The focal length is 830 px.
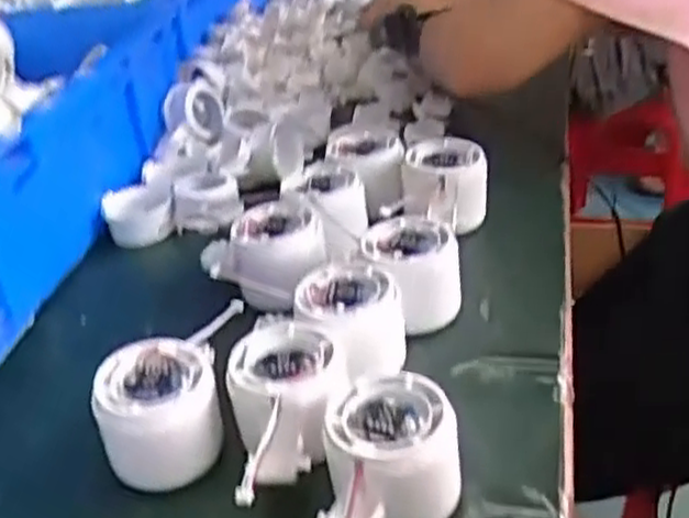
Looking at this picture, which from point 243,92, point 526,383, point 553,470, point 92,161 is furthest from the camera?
point 243,92

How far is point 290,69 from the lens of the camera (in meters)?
0.825

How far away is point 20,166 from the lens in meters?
0.517

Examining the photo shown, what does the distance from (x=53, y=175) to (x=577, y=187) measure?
5.226 feet

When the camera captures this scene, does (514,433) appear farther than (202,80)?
No

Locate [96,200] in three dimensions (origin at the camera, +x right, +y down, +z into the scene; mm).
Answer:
(-183, -43, 614)

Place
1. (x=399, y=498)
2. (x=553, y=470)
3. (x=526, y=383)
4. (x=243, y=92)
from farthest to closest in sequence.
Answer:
(x=243, y=92) → (x=526, y=383) → (x=553, y=470) → (x=399, y=498)

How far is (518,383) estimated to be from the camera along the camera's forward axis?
448mm

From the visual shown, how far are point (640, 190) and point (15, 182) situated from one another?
1873 millimetres

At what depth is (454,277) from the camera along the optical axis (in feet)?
1.579

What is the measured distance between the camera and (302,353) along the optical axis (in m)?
0.415

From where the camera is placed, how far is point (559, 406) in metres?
0.423

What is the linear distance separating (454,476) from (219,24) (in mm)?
689

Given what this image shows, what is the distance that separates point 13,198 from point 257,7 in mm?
521

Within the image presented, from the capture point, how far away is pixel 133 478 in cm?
40.3

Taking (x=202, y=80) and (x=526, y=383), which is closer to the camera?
(x=526, y=383)

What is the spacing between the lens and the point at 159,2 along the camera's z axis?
2.601 feet

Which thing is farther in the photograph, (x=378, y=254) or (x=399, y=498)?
(x=378, y=254)

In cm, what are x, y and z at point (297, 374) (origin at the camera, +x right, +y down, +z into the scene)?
(-2.3, 5.5, 39.7)

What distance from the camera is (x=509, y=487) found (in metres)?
0.384

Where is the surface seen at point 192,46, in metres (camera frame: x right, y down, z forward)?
(-0.155, -0.217, 0.854)

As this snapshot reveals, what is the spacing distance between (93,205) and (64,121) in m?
0.077

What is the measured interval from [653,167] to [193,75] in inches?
64.13
